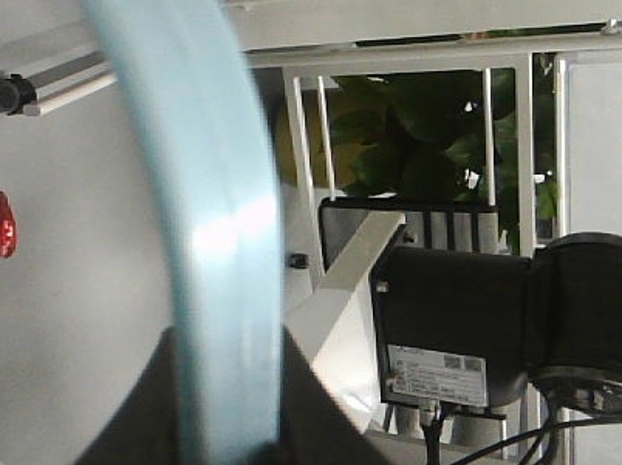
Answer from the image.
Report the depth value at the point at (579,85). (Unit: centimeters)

114.8 cm, roughly.

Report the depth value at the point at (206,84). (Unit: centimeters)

7.3 cm, roughly.

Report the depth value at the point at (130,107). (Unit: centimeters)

6.9 cm, roughly.

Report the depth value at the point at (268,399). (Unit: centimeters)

8.6 cm, roughly.

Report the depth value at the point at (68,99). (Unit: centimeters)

134.3 cm, roughly.

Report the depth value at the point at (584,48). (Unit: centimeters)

105.1 cm, roughly.

